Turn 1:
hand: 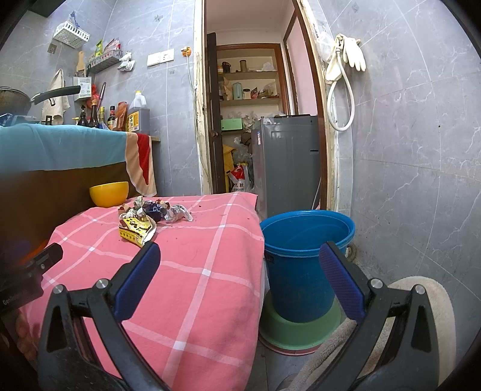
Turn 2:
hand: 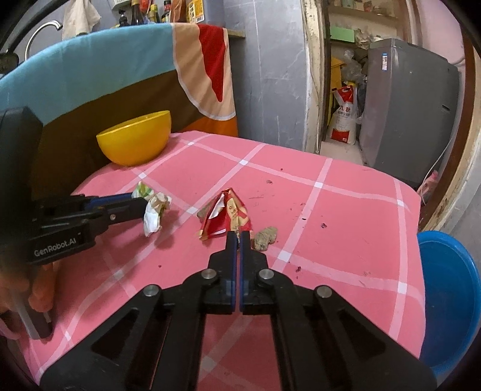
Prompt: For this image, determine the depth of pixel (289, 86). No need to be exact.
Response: 0.5 m

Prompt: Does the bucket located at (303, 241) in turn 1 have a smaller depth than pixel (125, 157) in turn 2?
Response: No

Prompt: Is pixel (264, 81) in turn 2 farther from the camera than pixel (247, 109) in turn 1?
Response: No

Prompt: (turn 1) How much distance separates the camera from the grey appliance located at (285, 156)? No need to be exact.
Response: 1.3 m

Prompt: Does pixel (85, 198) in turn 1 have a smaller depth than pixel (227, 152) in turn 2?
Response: No

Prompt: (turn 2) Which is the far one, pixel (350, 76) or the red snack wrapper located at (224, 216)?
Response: Pixel (350, 76)

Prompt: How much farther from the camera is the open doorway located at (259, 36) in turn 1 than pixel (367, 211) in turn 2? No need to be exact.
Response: 1.6 m

